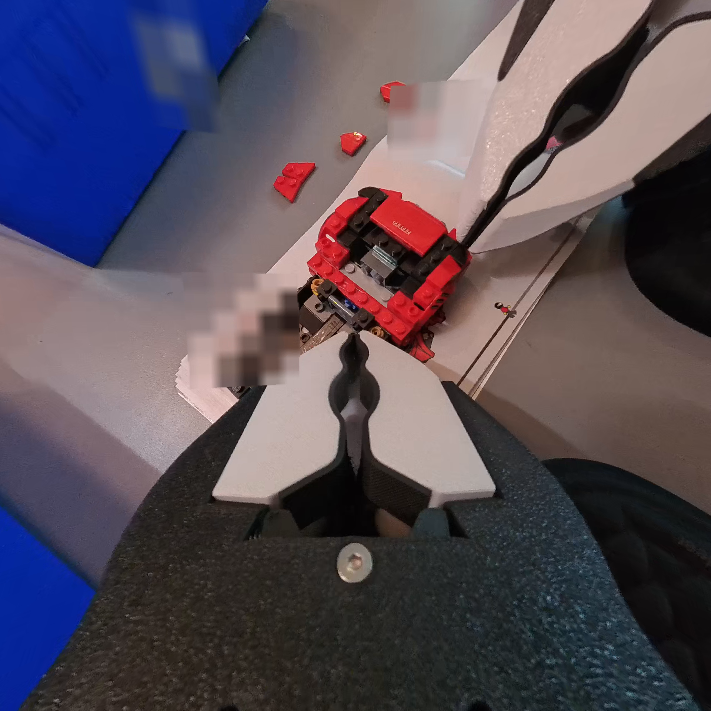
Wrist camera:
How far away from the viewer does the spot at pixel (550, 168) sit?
108 mm
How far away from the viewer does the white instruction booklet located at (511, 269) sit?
159 mm
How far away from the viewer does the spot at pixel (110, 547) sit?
139 mm
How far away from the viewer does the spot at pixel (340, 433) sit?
78 mm
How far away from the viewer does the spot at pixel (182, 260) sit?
183 mm
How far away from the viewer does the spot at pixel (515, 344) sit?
149 mm
